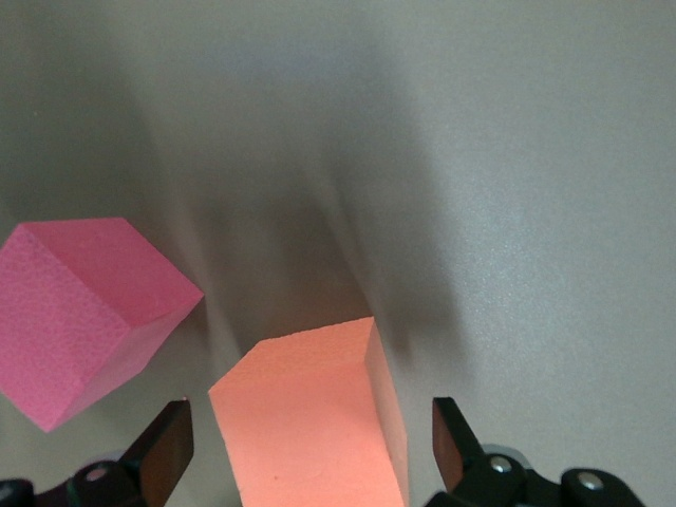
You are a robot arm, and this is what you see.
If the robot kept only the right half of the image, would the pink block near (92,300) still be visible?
No.
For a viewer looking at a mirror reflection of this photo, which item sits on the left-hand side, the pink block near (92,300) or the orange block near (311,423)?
The orange block.
